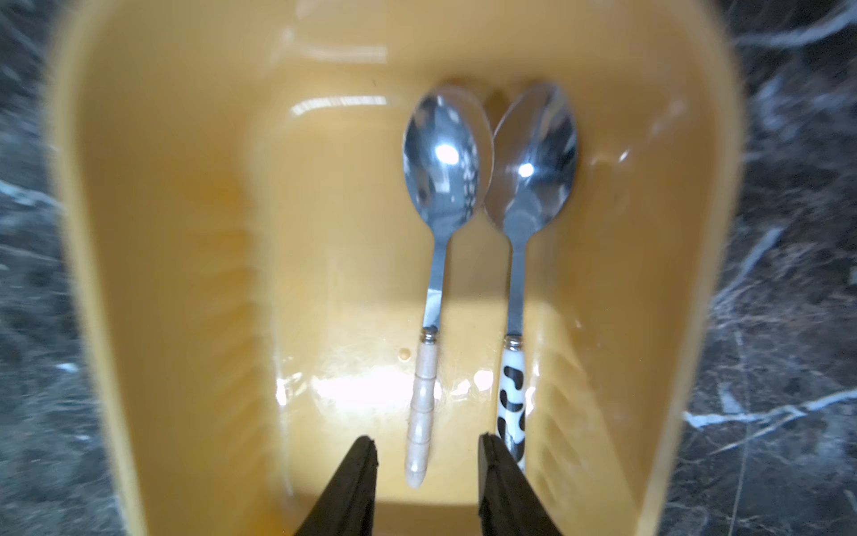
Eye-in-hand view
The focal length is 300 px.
**Question:** to point at the spoon @ x=447, y=153 how must the gripper move in left right and up down
**Answer:** Approximately 7 mm to the right and 76 mm up.

**Question:** How far is the spoon @ x=447, y=153 beyond where the jaws currently end, along the gripper axis?
**Answer:** It's 50 mm.

